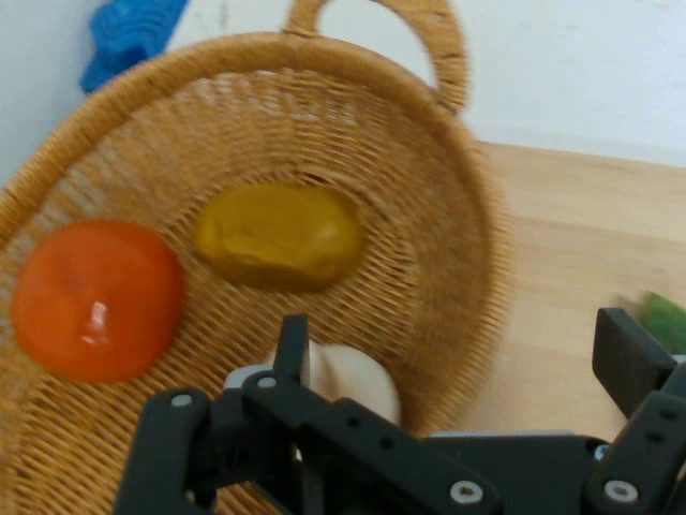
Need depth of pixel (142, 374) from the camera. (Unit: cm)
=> 36.2 cm
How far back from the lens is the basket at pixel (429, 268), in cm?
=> 34.6 cm
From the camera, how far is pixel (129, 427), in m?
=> 0.357 m
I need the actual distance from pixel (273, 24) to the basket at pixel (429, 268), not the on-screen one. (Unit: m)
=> 0.222 m
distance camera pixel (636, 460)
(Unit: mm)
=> 100 mm
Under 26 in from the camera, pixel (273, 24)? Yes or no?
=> yes
